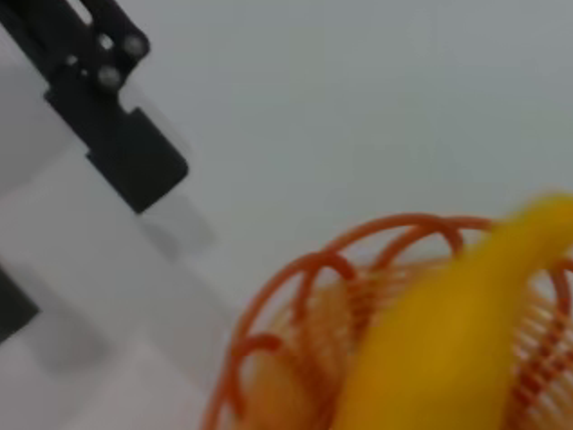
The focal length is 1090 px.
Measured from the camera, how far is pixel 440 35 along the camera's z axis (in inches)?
13.87

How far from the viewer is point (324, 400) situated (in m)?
0.267

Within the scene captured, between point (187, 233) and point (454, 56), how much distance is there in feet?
0.359

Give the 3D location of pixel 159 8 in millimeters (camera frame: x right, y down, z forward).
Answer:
(-40, -65, 339)

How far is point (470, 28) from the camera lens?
356mm

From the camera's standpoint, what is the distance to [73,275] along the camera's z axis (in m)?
0.289

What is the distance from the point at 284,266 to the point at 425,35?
10.0 centimetres

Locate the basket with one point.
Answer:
(255, 353)

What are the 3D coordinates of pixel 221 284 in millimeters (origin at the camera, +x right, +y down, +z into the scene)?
(-17, 19, 295)

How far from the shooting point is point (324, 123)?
0.327 meters

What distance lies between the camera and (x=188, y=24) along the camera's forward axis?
0.338 meters

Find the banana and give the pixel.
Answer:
[434,427]

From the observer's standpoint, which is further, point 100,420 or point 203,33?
point 203,33

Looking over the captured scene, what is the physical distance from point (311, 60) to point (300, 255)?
0.229 feet

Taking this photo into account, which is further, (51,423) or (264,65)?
(264,65)

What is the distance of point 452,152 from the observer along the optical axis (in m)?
0.328

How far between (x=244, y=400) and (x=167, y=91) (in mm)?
105

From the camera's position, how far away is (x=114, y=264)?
29.3cm
